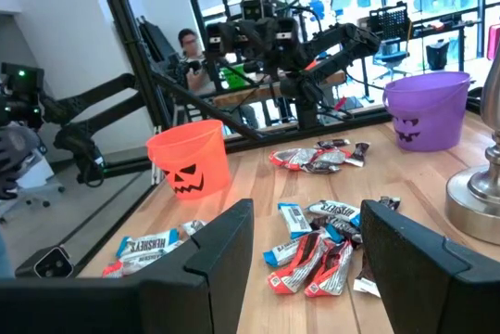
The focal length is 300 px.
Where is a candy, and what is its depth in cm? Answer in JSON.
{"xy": [328, 283], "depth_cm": 29.1}
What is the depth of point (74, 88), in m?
3.992
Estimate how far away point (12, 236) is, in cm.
308.1
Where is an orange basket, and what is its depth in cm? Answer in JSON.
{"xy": [186, 148], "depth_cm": 51.8}
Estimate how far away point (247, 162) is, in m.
0.688
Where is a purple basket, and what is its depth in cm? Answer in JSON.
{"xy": [424, 98], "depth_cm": 49.1}
